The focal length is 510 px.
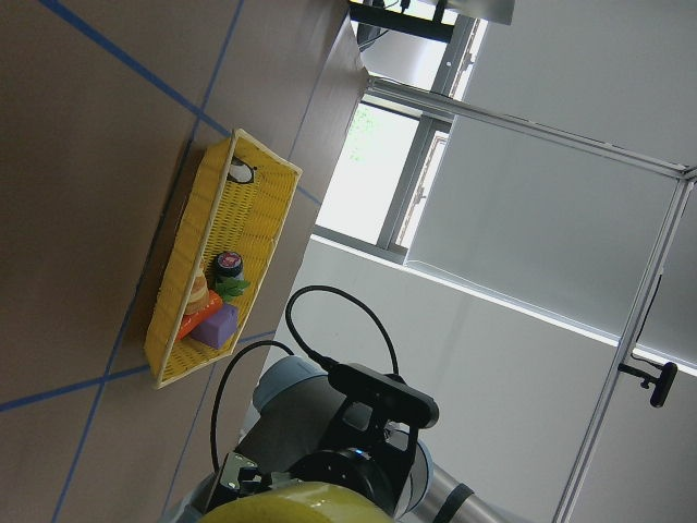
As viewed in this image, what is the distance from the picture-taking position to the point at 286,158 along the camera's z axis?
3.569 feet

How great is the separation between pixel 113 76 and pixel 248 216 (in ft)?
1.487

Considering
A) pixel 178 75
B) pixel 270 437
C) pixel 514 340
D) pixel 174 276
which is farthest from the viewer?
pixel 514 340

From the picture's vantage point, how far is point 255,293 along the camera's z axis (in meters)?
1.002

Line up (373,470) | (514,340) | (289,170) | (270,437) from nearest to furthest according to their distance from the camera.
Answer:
(373,470), (270,437), (289,170), (514,340)

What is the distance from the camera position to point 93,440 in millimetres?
742

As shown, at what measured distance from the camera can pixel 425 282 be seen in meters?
2.593

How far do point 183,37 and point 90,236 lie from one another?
26.4 centimetres

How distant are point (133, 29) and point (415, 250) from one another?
2.233 meters

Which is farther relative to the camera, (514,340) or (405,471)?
(514,340)

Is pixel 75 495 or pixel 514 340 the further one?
pixel 514 340

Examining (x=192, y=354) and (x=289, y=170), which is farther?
(x=289, y=170)

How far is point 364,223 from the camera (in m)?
2.892

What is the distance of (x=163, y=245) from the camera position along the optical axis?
742mm

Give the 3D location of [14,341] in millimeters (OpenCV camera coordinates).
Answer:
(-349, 82, 527)

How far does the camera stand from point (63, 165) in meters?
0.506

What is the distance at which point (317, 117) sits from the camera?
3.886 feet

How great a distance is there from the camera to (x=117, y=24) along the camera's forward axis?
50.6 cm

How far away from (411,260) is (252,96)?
1.926 meters

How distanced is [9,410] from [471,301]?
2.224 metres

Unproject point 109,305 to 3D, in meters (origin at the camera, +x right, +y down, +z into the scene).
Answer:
(-0.315, 0.055, 0.665)

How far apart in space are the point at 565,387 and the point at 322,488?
2.511 meters

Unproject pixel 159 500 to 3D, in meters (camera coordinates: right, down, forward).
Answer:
(-0.407, 0.510, 1.086)
